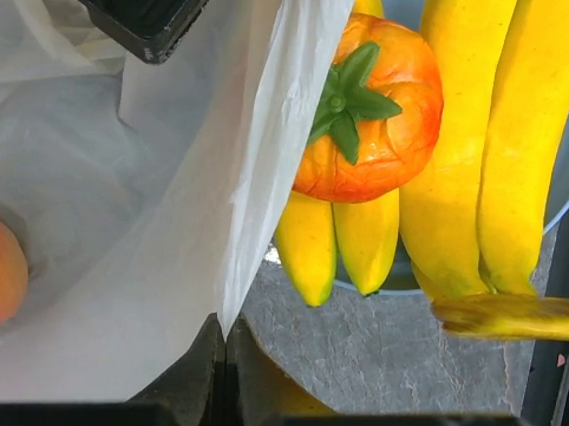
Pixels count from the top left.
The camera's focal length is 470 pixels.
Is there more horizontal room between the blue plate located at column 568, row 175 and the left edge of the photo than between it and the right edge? yes
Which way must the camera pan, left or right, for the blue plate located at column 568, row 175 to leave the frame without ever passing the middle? left
